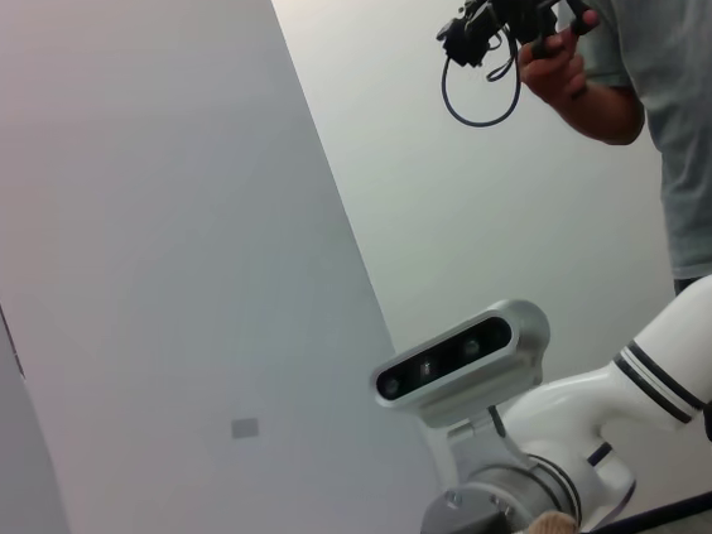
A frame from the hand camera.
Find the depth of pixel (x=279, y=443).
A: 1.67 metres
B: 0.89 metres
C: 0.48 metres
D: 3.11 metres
B

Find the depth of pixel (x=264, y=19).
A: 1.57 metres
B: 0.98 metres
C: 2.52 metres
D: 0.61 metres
B

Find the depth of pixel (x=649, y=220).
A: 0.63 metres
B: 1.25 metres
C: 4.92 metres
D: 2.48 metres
D

